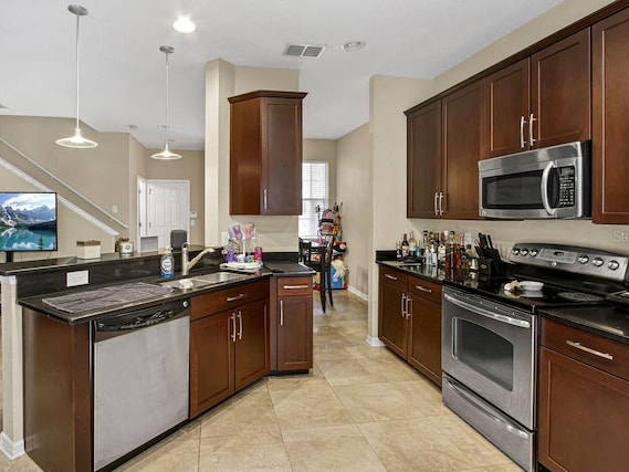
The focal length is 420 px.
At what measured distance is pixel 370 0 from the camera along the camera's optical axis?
2837mm

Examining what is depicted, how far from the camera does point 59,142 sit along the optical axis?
11.2 ft

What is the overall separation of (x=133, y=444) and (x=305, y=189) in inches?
227

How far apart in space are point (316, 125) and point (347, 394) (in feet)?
14.8

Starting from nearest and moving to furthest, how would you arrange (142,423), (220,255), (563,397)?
(563,397), (142,423), (220,255)

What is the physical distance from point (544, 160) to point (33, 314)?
2995mm

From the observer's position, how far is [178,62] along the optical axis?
4050 mm

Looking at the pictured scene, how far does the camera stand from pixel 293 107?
12.5 feet

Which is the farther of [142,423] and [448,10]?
[448,10]

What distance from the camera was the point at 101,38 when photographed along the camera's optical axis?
350cm

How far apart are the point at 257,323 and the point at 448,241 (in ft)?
6.31

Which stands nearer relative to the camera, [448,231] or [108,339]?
[108,339]

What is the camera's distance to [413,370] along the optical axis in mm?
3700

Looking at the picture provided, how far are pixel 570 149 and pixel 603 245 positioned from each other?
678 mm

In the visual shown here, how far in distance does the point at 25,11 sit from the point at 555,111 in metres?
3.66

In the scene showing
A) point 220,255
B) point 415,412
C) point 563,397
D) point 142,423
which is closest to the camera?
point 563,397

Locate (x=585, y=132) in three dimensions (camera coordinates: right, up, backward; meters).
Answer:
(1.47, 0.56, -2.24)

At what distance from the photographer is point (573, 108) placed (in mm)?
2325

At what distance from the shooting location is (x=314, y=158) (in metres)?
7.77

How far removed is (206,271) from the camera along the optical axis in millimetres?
3536

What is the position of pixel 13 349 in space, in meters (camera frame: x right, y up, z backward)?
(-1.66, -0.63, -2.37)

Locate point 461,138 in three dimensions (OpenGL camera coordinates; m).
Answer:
(1.21, 0.80, -3.44)

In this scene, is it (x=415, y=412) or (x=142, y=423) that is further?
(x=415, y=412)
